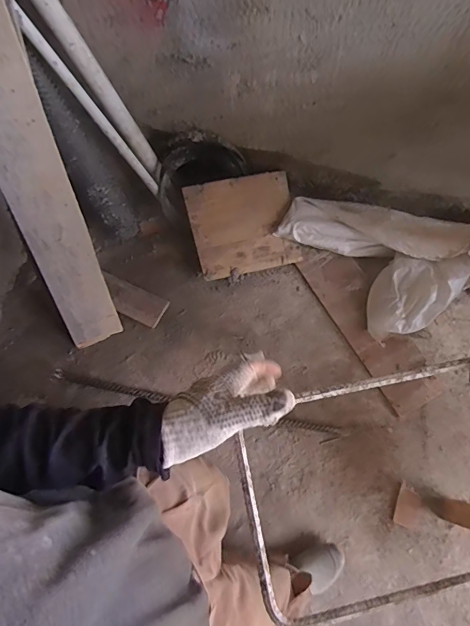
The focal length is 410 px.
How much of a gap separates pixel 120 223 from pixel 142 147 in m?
0.269

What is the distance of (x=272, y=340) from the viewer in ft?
4.732

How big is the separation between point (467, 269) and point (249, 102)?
2.920 feet

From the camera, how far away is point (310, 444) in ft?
4.274

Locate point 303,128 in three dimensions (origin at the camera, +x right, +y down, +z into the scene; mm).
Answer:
(214, -569, 1270)

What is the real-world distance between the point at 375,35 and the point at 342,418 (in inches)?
41.83

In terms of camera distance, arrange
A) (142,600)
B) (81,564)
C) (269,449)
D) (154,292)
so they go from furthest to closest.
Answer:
(154,292), (269,449), (142,600), (81,564)

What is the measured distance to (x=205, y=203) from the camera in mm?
1439

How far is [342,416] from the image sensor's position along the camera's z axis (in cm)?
132.7

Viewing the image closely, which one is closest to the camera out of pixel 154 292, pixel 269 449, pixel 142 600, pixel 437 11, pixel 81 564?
pixel 81 564

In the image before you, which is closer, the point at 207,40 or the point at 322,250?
the point at 207,40

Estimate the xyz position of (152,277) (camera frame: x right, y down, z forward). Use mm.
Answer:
(-295, -125, 1479)

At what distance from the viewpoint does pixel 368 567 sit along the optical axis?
3.846 ft

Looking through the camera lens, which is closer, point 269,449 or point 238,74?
point 238,74

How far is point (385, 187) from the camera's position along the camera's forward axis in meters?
1.397

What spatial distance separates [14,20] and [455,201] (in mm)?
1324

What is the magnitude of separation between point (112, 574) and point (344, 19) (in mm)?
1134

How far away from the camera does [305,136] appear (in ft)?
4.257

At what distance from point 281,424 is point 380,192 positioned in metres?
0.876

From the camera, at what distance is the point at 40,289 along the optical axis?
1.467m

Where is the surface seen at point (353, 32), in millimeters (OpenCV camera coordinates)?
(280, -661, 970)

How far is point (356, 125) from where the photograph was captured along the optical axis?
120.4cm
